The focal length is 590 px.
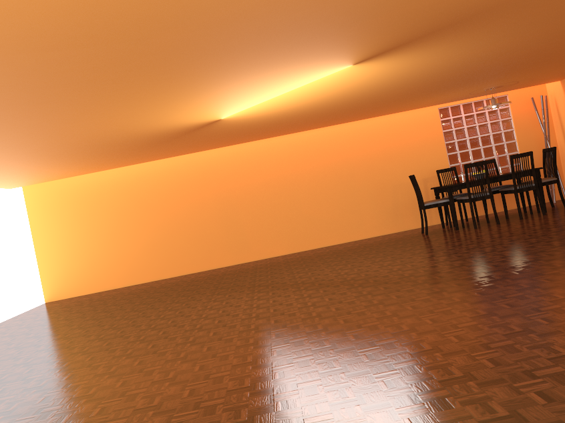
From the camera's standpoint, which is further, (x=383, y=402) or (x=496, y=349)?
(x=496, y=349)

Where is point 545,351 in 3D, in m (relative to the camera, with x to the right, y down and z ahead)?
(1.03, 0.55, 2.35)

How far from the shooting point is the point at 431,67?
17.5 ft

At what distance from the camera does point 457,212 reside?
29.3 ft

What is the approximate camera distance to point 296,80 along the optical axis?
4.73 metres

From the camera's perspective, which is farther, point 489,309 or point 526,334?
point 489,309

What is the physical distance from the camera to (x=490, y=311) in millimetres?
3132

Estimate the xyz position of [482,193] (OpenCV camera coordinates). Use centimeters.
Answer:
(246, -22, 732)

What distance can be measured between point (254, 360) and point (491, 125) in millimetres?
7041

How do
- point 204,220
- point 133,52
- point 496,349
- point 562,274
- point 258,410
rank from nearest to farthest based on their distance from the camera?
point 258,410 → point 496,349 → point 133,52 → point 562,274 → point 204,220

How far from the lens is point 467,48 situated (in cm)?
482

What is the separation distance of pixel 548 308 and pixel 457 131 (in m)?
6.34

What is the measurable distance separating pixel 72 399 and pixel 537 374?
221cm

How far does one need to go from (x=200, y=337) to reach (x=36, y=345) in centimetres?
188

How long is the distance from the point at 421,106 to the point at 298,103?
298cm

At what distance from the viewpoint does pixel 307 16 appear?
10.2 feet

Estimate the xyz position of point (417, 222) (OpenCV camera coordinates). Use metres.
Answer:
(2.02, 0.16, 8.92)

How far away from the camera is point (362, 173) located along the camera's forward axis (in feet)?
29.2

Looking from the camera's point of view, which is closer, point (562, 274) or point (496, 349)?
point (496, 349)

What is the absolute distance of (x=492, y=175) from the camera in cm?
843

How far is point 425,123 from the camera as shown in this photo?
8.91 m

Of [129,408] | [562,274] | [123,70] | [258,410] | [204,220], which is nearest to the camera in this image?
[258,410]

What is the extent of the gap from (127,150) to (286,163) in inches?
109
